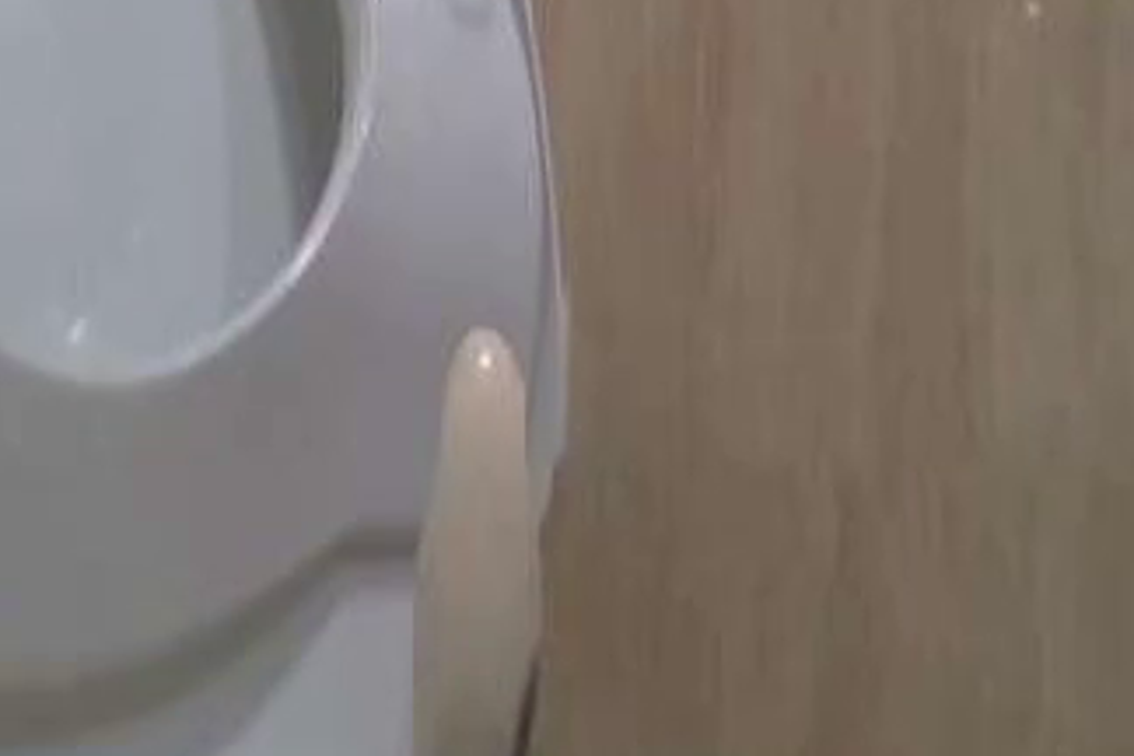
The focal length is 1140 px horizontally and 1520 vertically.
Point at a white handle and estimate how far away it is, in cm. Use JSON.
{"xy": [484, 537], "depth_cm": 20.1}
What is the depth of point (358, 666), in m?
0.390
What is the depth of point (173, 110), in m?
0.416
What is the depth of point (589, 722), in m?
0.815
